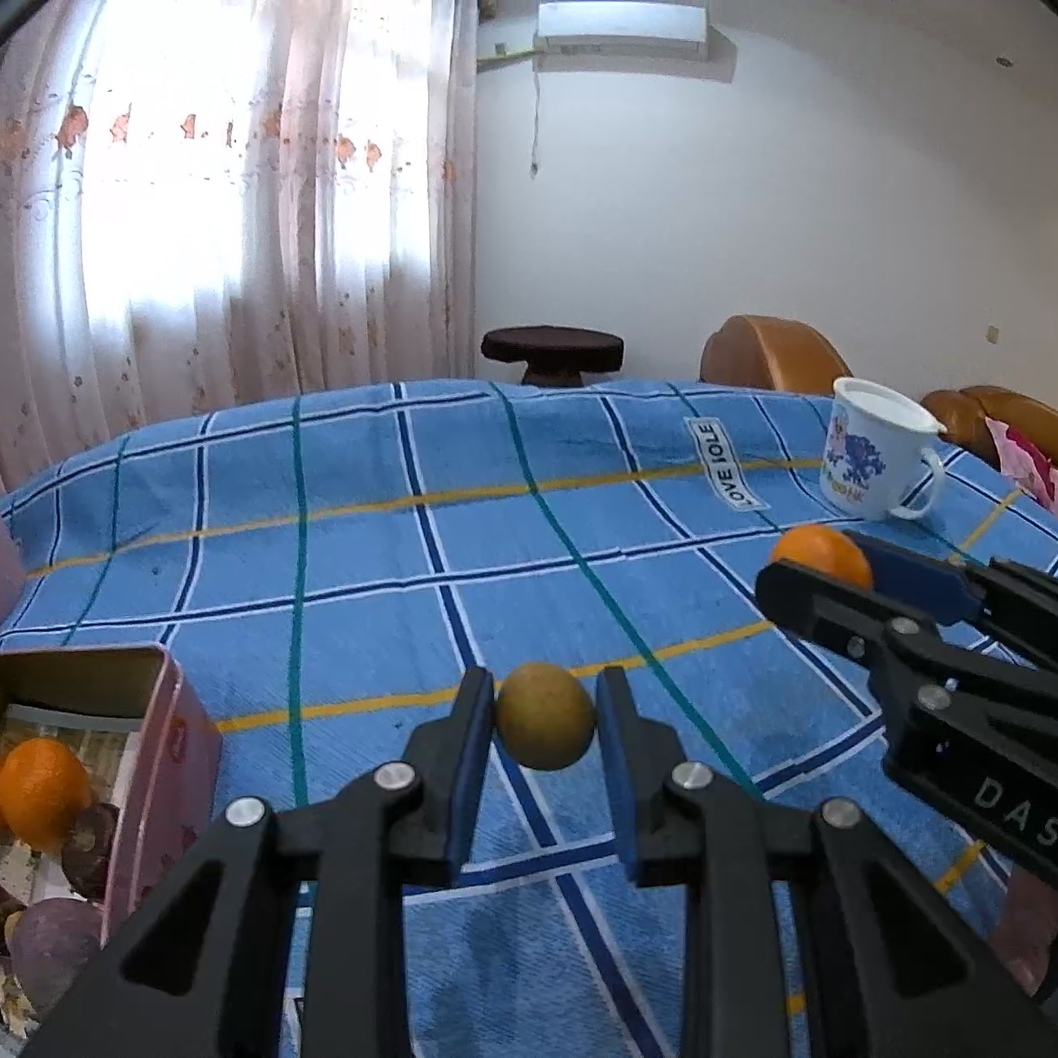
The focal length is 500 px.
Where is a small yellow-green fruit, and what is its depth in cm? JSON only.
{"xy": [545, 715], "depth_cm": 11.2}
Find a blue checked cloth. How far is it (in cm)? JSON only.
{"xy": [362, 561], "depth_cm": 26.8}
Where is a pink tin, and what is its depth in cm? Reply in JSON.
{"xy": [168, 732], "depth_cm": 12.3}
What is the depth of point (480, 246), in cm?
214.5
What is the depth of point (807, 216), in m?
1.715
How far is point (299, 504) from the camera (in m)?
0.302
